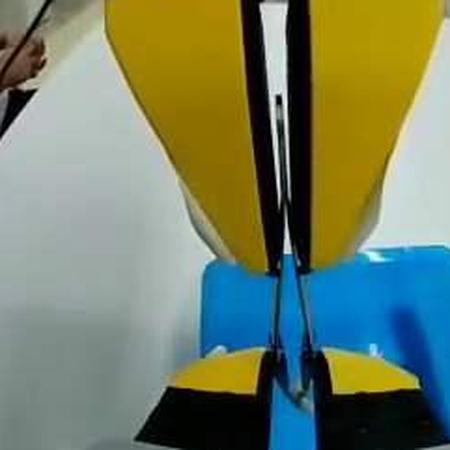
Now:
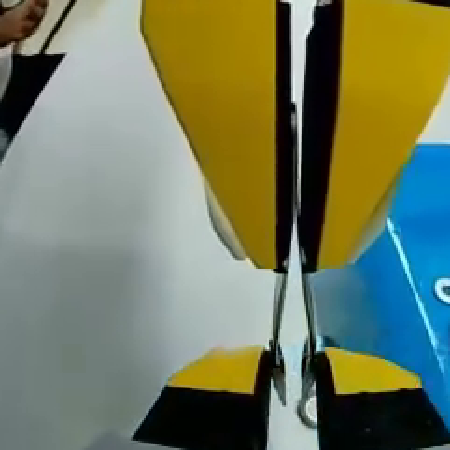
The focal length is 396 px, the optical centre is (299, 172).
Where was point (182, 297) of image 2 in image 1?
[54, 390]
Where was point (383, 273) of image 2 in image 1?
hidden
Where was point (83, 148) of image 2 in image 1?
[5, 225]
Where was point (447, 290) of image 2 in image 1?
hidden
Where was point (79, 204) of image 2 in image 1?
out of view
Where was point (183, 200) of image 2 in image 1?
[74, 291]
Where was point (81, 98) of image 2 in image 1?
[16, 167]
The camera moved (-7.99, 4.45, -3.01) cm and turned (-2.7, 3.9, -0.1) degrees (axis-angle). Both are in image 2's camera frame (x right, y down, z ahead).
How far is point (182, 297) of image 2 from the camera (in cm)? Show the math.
Match in image 1: (54, 390)
Lens distortion: too large to triangulate
Depth by eye ≈ 17.8 cm
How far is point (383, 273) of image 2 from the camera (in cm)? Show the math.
Match in image 1: hidden, so can't triangulate
Depth by eye ≈ 17.0 cm
